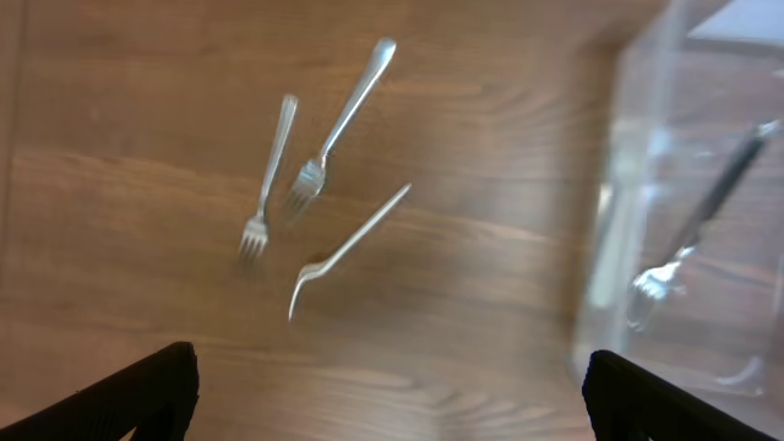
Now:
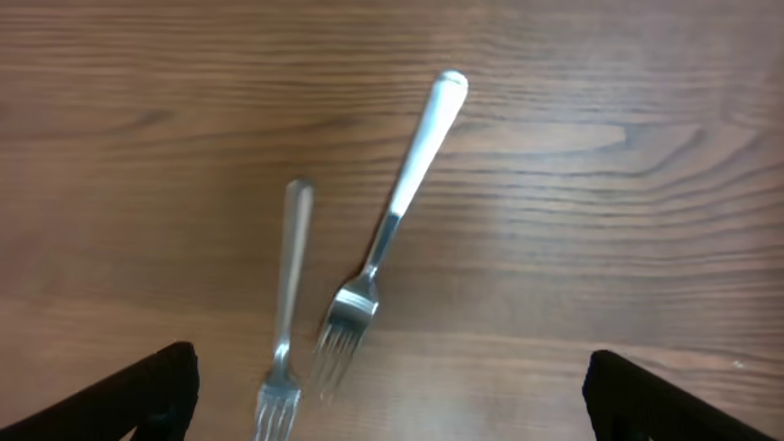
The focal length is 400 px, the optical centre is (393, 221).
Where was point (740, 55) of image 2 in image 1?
[547, 52]
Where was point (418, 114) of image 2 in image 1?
[364, 61]
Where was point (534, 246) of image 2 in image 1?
[424, 151]
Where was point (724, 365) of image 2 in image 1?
[530, 238]
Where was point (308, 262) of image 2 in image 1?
[287, 147]
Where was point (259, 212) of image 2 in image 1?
[262, 112]
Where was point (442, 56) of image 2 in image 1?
[383, 29]
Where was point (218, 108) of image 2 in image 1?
[247, 47]
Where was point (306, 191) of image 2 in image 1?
[293, 102]
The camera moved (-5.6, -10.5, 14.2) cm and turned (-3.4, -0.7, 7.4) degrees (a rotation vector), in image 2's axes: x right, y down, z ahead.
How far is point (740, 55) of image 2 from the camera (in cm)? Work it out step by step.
Same point in image 1: (547, 52)
Lens distortion: small
Without the rotation = (547, 52) rotated by (3.4, 0.7, -7.4) degrees = (532, 3)
Shift in x = 532 − 740 = -208 px
Pixels from centre = 532 − 393 = 139 px
Depth = (focal length × move right − pixels from centre × move ahead) / shift = (400 × (-5.6) − 139 × 14.2) / (-208) = (-2240 − 1973.8) / (-208) = -4213.8 / (-208) = 20.3 cm
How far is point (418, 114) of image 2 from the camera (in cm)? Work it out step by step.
Same point in image 1: (364, 61)
Lens distortion: small
Without the rotation = (364, 61) rotated by (3.4, 0.7, -7.4) degrees = (346, 38)
Shift in y = 38 − 114 = -76 px
Pixels from centre = 38 − 221 = -183 px
Depth = (focal length × move down − pixels from centre × move ahead) / shift = (400 × (-10.5) − (-183) × 14.2) / (-76) = (-4200 − (-2598.6)) / (-76) = -1601.4 / (-76) = 21.1 cm
